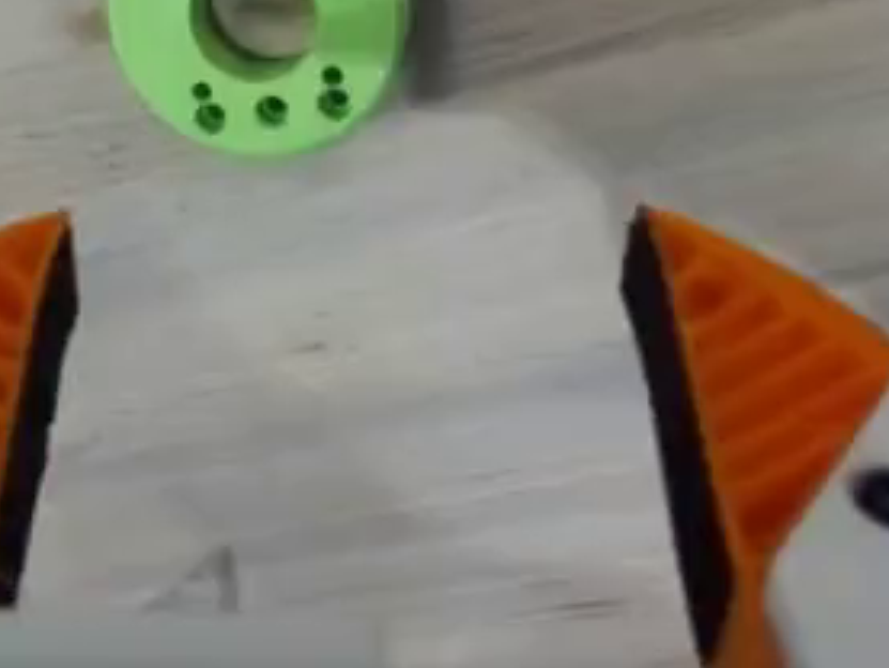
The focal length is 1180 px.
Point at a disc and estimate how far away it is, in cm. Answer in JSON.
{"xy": [171, 24], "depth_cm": 34.4}
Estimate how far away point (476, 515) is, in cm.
41.9
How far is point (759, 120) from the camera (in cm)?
34.8
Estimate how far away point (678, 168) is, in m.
0.358
